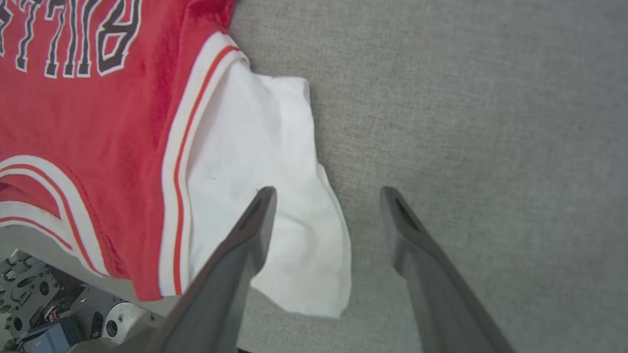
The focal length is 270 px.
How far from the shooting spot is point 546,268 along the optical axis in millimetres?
125

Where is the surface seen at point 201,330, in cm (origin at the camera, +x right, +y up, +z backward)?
(-2.5, -3.4, -5.8)

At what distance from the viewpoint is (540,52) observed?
0.126 meters

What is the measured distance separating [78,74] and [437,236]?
9.40 inches

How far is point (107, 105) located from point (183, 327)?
162 mm

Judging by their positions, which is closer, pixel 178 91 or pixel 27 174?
pixel 178 91

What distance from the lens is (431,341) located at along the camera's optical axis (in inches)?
2.49

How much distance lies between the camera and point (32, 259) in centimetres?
21.1

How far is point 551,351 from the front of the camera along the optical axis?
0.408 feet

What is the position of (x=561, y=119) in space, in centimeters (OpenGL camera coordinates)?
(12.3, 2.9, -12.4)

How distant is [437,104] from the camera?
0.135m

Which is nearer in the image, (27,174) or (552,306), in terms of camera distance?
(552,306)

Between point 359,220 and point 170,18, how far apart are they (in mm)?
152

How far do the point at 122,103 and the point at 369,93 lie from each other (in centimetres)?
14.4

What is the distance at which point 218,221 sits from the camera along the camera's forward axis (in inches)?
5.97

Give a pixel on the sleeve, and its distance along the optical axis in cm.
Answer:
(250, 144), 14.3 cm

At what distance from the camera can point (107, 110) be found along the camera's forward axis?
0.163m

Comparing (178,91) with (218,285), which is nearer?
(218,285)
